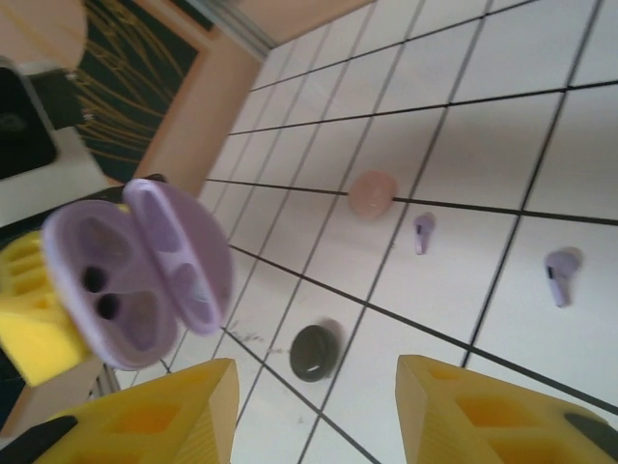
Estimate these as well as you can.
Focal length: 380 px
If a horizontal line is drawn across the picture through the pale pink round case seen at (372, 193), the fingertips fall below it.
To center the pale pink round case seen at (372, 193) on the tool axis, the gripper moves 2 inches right and 2 inches down.
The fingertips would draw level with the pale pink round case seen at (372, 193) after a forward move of 11 inches.
